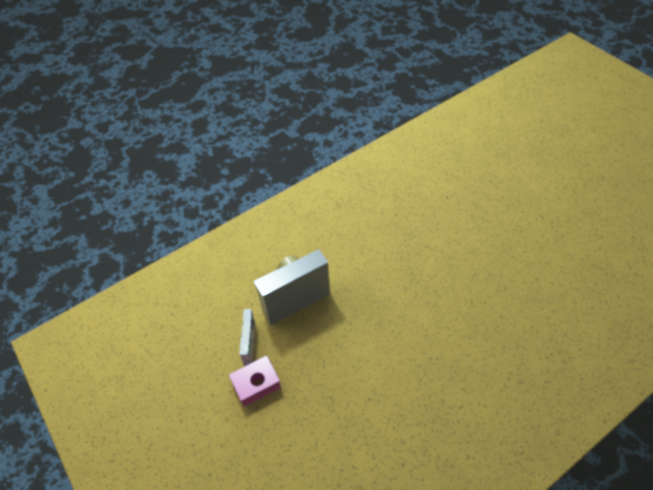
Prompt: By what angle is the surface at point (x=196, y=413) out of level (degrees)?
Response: 0°

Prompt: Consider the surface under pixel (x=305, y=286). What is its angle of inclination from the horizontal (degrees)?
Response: 90°

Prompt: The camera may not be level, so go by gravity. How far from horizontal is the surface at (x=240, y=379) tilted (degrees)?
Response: 0°

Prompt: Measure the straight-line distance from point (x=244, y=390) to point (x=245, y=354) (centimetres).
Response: 6.7 centimeters

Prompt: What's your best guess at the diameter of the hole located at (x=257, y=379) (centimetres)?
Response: 2.9 centimeters

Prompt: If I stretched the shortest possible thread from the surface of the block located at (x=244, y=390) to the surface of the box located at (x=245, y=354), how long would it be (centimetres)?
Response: 1.1 centimeters

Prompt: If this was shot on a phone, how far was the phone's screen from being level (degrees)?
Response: 37°

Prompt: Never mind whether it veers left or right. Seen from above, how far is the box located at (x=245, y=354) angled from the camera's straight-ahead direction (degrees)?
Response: 3°

